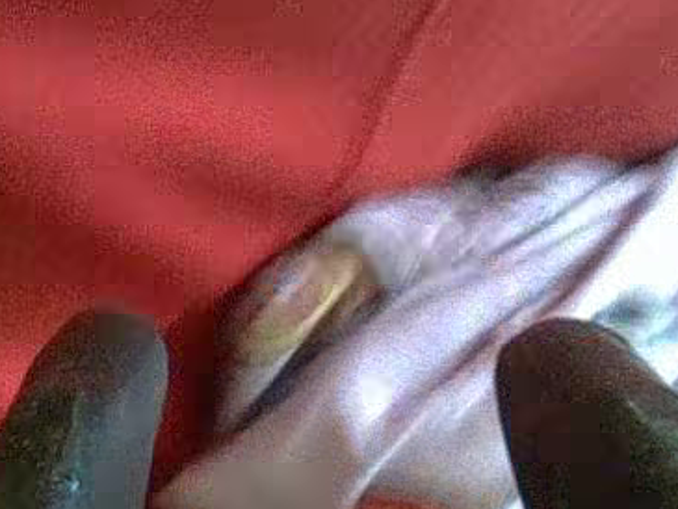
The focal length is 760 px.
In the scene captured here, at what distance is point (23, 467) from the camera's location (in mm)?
62

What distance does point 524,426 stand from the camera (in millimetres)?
98

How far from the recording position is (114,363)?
8.2 centimetres

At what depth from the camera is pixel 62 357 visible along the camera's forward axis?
0.082 m

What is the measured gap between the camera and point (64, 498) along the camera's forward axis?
0.197ft

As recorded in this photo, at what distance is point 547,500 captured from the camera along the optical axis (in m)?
0.089

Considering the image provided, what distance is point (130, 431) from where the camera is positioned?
7.7cm
